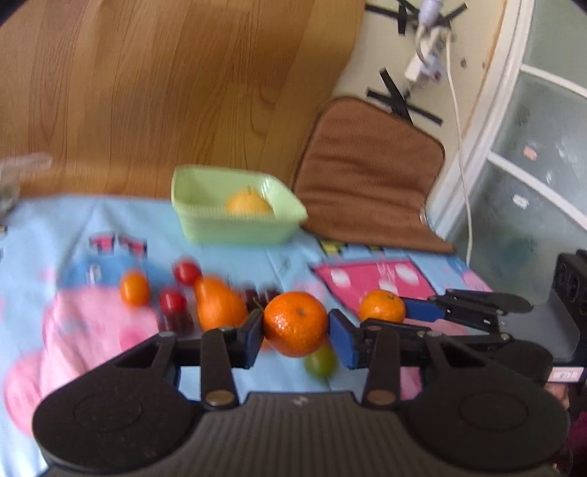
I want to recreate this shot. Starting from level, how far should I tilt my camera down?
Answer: Approx. 29 degrees.
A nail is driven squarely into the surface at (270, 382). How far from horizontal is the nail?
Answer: Approx. 90 degrees.
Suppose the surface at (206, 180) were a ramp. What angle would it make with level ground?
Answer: Approx. 65 degrees.
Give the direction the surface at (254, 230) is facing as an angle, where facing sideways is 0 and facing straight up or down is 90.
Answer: Approx. 13 degrees.
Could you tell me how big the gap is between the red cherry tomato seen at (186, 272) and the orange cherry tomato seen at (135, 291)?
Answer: Approx. 0.030 meters.
